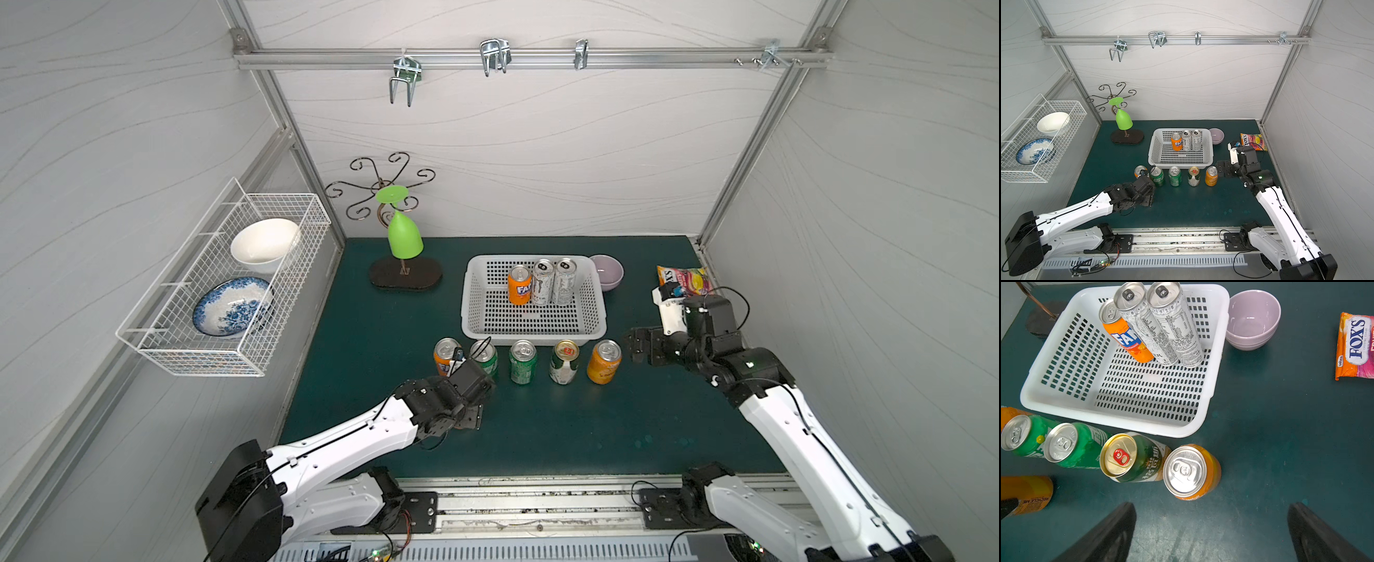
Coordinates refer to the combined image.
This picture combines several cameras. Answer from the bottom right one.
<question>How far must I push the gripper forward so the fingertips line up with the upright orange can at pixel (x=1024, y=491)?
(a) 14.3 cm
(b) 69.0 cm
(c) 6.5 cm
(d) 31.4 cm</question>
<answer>a</answer>
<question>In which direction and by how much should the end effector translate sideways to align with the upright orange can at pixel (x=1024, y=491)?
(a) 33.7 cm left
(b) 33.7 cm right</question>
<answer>a</answer>
